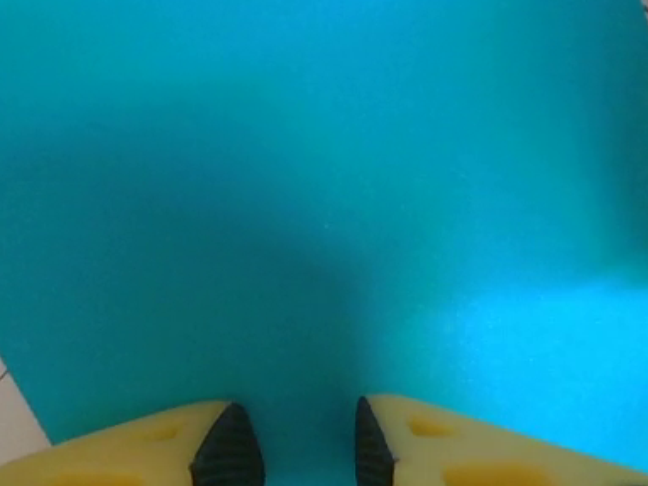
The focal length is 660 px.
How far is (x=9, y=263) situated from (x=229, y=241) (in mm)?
27

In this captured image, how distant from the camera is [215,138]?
8.2cm

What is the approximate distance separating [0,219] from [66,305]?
14 mm

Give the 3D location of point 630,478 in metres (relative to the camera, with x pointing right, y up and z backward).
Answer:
(0.030, -0.023, -0.070)

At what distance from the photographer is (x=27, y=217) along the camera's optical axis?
7.9 centimetres

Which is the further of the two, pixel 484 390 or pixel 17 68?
pixel 484 390

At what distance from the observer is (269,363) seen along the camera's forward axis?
0.091 m

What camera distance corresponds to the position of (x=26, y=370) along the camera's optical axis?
0.084 meters

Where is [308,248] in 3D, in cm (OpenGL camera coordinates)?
(-0.2, -0.1, -8.9)

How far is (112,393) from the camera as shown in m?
0.087

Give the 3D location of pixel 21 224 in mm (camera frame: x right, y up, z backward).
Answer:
(-37, 2, -79)

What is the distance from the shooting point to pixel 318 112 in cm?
8.4

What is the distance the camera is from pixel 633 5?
0.093m

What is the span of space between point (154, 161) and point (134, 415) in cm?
3.4

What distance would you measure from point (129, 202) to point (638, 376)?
8.2 centimetres

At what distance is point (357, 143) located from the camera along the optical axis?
0.285 feet

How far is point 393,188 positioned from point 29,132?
0.047 meters

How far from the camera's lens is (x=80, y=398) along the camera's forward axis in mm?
86

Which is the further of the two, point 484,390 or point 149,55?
point 484,390

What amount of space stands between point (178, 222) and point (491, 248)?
0.044m
